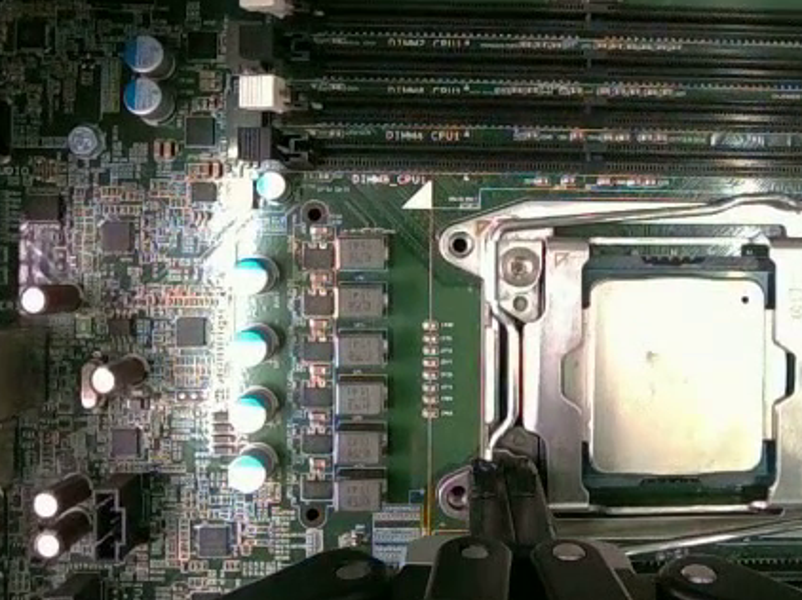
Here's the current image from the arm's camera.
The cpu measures 0.039 meters across.
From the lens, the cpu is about 0.164 meters away.
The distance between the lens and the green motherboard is 0.167 meters.
